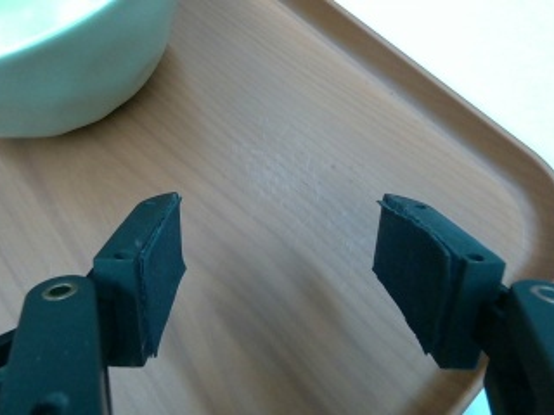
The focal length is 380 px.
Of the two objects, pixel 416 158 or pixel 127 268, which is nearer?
pixel 127 268

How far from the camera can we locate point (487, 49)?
0.570 feet

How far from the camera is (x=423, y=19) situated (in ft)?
0.577

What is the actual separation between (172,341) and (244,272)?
0.033 m

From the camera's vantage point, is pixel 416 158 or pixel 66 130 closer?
pixel 66 130

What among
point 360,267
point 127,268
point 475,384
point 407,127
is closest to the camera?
point 127,268

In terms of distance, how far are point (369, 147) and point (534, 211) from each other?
2.46 inches

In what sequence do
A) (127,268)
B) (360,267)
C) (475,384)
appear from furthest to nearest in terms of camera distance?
(360,267) → (475,384) → (127,268)

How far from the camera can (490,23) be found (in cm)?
17.9

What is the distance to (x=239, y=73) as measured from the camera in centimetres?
15.8

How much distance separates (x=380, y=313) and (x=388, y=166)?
0.055 meters

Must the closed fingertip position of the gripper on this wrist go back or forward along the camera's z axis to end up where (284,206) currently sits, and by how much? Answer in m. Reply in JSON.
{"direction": "forward", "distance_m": 0.027}

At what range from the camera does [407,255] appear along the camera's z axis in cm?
9.1

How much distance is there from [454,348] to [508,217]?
0.085 m

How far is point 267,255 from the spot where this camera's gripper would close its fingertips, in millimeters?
22

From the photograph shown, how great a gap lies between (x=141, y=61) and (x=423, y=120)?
110 mm

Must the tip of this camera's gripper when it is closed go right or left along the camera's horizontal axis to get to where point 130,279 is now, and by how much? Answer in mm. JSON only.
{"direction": "left", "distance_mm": 26}

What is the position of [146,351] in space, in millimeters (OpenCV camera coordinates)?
(-26, 28, 72)

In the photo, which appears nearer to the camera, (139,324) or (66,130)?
(139,324)

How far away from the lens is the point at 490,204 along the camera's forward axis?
5.74 inches

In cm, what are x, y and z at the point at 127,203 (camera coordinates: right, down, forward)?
(-5.5, -0.2, 13.5)

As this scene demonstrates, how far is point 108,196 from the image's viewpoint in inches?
5.31

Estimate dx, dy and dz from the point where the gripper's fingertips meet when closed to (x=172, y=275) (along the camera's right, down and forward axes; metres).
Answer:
(-0.025, 0.008, -0.023)

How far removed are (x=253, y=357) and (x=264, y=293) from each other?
0.021 m

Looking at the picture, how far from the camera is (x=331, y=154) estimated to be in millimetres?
148

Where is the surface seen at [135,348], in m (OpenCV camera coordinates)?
(-0.027, 0.027, 0.070)

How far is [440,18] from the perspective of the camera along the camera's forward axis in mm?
177
